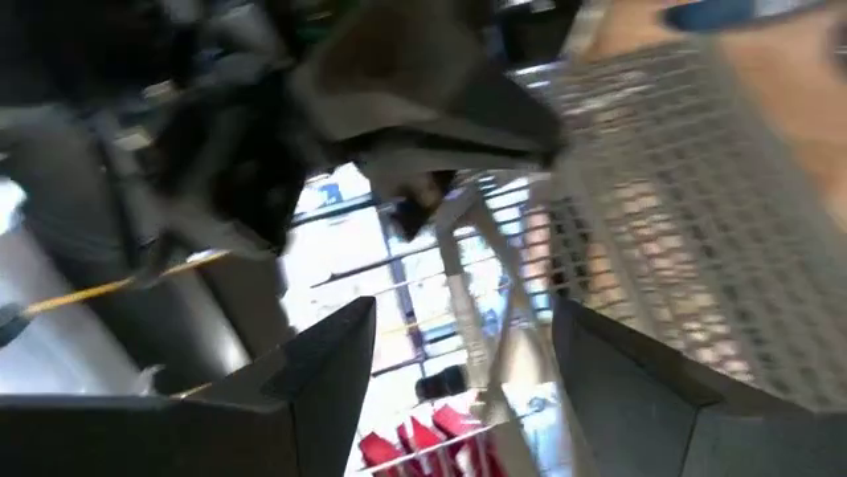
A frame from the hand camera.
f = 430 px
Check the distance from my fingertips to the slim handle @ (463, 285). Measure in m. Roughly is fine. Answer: 0.18 m.
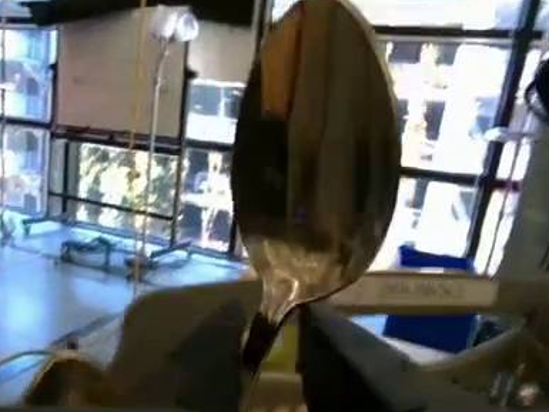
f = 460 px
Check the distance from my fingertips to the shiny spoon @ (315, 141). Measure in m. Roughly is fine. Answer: 0.05 m.
